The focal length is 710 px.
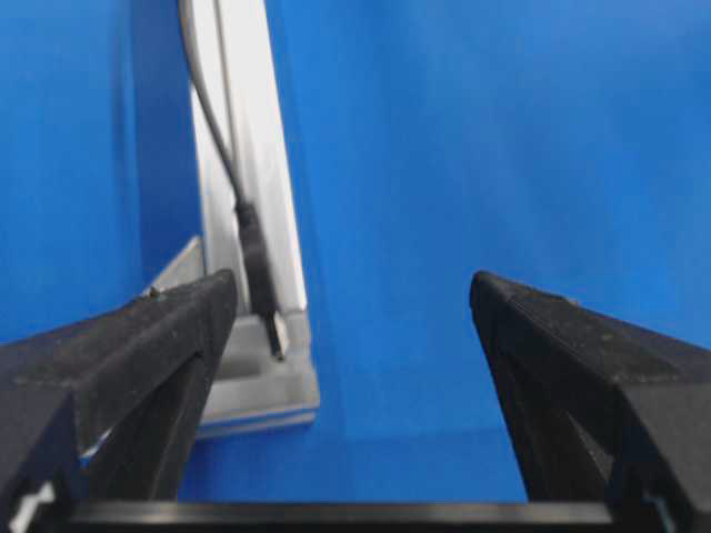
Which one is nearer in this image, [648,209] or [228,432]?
[228,432]

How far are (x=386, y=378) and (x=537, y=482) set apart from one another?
13.2cm

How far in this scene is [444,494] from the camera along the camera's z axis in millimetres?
241

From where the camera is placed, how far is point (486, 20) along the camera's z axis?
0.325m

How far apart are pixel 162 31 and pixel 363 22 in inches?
3.45

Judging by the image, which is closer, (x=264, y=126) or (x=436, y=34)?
(x=264, y=126)

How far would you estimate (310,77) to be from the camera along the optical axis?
30.0cm

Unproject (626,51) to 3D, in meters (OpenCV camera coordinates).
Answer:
(0.132, -0.098, 0.329)

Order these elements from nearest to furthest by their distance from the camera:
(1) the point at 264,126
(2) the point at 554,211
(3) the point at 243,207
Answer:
1. (3) the point at 243,207
2. (1) the point at 264,126
3. (2) the point at 554,211

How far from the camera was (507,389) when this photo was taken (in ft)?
0.451

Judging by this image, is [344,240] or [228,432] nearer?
[228,432]

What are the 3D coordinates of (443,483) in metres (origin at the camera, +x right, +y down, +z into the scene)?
(0.035, 0.076, 0.242)

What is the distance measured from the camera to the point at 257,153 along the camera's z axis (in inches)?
10.13

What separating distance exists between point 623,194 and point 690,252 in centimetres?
3.6

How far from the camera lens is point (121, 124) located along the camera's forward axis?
278mm

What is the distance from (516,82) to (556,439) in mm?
225

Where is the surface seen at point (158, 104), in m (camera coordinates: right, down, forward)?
(-0.074, -0.063, 0.283)

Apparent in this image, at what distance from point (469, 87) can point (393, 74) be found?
0.034 metres

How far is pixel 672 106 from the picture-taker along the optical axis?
1.050 feet

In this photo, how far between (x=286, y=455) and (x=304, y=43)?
0.174m

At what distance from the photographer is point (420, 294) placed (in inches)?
10.56

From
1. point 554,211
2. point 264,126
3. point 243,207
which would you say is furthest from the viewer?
point 554,211

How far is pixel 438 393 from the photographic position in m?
0.254
